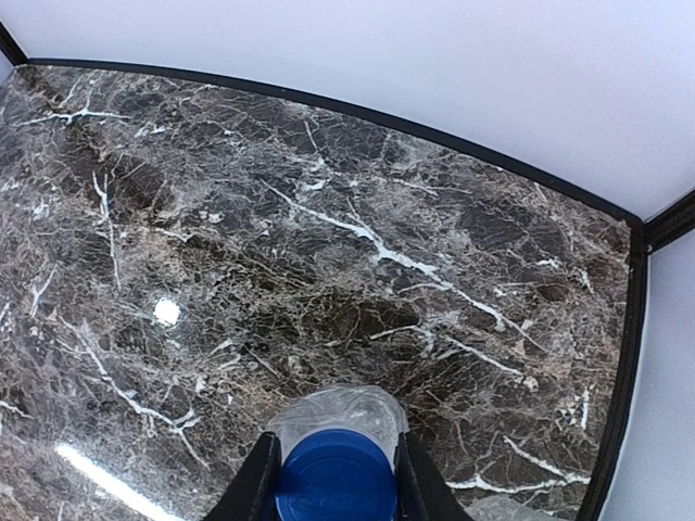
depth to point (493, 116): 14.0 in
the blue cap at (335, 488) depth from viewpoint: 3.0 in
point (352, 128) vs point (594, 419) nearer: point (594, 419)
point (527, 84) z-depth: 11.8 in
